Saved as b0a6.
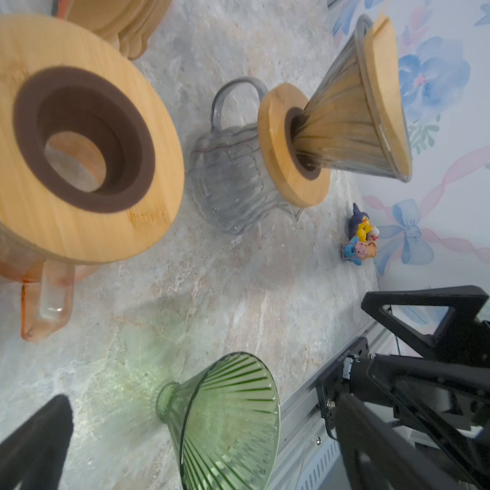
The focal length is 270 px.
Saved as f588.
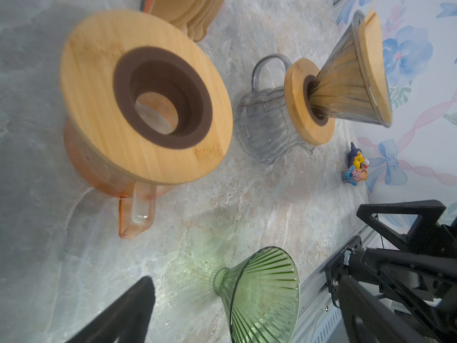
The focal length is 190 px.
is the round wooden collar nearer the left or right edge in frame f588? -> Left
